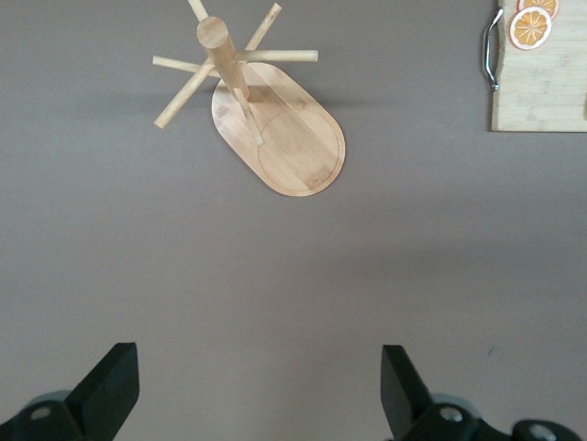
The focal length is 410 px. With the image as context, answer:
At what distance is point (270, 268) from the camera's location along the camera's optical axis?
0.639 m

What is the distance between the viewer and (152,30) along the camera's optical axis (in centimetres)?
58.2

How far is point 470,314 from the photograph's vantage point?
0.666 m

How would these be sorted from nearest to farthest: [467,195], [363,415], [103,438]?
[103,438], [467,195], [363,415]

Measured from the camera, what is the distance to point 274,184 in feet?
2.013

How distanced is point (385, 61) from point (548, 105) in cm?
25.1

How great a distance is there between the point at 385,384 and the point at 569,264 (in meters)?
0.657

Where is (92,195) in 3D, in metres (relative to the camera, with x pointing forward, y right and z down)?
(0.609, -0.301, -0.038)

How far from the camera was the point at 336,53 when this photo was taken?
600 millimetres

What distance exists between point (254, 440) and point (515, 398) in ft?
1.431

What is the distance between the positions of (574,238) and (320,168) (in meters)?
0.422

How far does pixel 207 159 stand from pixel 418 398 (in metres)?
0.540

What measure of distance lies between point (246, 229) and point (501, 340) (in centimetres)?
44.8

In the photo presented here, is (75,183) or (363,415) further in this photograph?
(363,415)

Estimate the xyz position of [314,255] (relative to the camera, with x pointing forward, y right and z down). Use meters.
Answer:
(0.639, 0.033, 0.053)

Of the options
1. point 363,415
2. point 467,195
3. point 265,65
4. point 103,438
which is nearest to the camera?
point 103,438

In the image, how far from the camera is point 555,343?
0.680m

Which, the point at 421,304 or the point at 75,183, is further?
the point at 421,304

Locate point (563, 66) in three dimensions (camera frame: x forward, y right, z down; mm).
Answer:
(604, 395, -226)

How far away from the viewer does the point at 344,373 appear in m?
0.668

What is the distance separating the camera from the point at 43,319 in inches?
24.84

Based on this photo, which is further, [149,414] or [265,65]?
[149,414]

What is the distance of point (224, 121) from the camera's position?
23.50 inches
